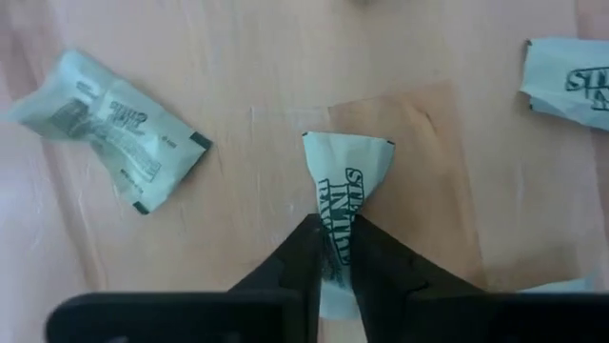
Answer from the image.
Question: Checking: how far is the narrow waist at [335, 206] from my camera right now? Answer in a sentence.
Answer: The distance between the lens and the narrow waist at [335, 206] is 9.8 cm.

Question: If I drew a straight line from point [366, 50] to the narrow waist at [335, 206], how long would it be? Tell me briefly.
Answer: Straight-line distance, point [366, 50] to the narrow waist at [335, 206]: 5.2 cm.

Question: Distance from point [368, 202] to point [147, 61]? Answer in a sentence.
Answer: In the real scene, point [147, 61] and point [368, 202] are separated by 8.9 cm, point to point.

Question: How far away does point [58, 76] sit from the point where this was shot? Answer in a sentence.
Answer: The distance from the camera to point [58, 76] is 10.4 cm.

Question: Find the real distance, not the image one, between point [134, 108] and point [246, 46]. Answer in a sentence.
Answer: The Euclidean distance from point [134, 108] to point [246, 46] measures 4.3 cm.

Question: From the camera, how far is point [366, 50]? Answer in a sentence.
Answer: Point [366, 50] appears at a camera distance of 10.1 cm.

Question: From the camera, how far is point [147, 61]? Answer in a sentence.
Answer: The distance from the camera to point [147, 61] is 10.4 cm.

